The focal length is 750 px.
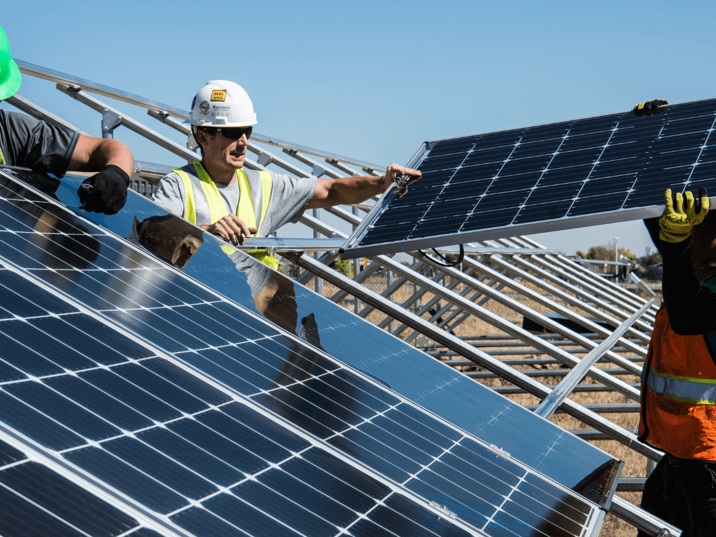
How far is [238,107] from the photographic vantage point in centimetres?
429

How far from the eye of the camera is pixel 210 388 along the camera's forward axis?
2208 millimetres

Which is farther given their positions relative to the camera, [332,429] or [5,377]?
[332,429]

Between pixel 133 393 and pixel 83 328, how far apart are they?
32cm

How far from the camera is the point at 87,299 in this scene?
7.78 ft

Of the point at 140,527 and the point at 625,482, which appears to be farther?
the point at 625,482

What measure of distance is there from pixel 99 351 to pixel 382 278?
34.0m

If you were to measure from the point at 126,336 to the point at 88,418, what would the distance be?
1.83 feet

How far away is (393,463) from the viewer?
2330 mm

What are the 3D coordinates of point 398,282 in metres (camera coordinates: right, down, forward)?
(0.53, 0.18, 9.93)

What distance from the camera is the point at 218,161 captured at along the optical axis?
4264mm

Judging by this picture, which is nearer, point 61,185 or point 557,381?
point 61,185

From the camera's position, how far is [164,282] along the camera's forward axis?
295 centimetres

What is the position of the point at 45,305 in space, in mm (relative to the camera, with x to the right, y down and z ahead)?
(-919, 108, 2174)

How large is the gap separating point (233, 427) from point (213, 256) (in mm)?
1691

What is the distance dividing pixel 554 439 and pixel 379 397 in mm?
863

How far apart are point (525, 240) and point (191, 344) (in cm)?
1158

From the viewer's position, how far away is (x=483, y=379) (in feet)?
36.2

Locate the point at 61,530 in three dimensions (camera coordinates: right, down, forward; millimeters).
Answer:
(-526, 465, 1318)

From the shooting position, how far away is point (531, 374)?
9.60 metres

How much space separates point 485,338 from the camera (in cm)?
1250

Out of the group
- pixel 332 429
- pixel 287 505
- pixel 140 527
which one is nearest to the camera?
pixel 140 527

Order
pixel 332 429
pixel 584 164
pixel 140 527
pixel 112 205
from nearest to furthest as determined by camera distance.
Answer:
pixel 140 527 < pixel 332 429 < pixel 112 205 < pixel 584 164
